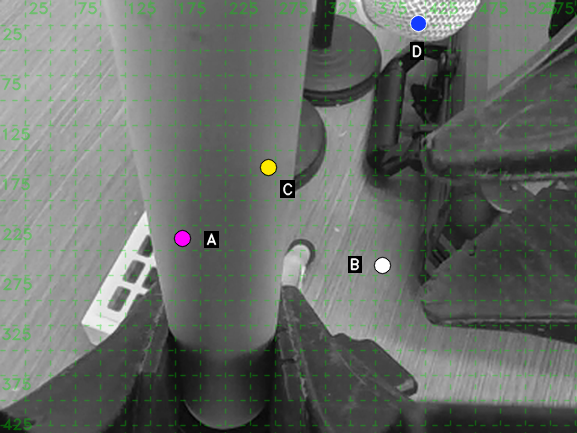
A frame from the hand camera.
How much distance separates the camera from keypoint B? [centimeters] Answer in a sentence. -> That's 48 cm.
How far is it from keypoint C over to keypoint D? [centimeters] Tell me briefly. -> Around 21 cm.
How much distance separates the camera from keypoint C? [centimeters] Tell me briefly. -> Approximately 7 cm.
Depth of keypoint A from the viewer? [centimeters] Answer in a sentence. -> The depth is 8 cm.
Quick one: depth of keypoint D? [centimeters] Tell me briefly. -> 26 cm.
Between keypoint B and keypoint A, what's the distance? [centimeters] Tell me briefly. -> About 41 cm, straight-line.
